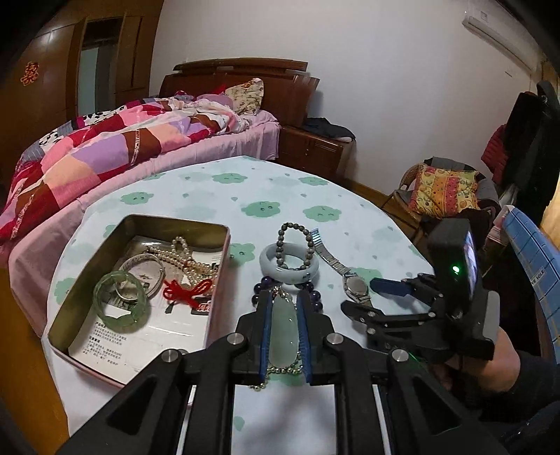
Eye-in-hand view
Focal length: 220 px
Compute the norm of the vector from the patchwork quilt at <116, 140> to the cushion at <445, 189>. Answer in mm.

Somewhere around 1594 mm.

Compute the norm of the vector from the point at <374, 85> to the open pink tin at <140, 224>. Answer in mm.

Somewhere around 1911 mm.

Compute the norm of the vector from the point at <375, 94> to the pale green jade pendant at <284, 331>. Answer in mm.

Somewhere around 1932 mm.

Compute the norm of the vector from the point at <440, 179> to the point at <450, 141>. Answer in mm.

Somewhere around 813 mm.

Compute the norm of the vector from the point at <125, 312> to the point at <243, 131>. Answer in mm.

Somewhere around 1392 mm.

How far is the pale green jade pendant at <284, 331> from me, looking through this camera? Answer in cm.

That's 11.3 cm.

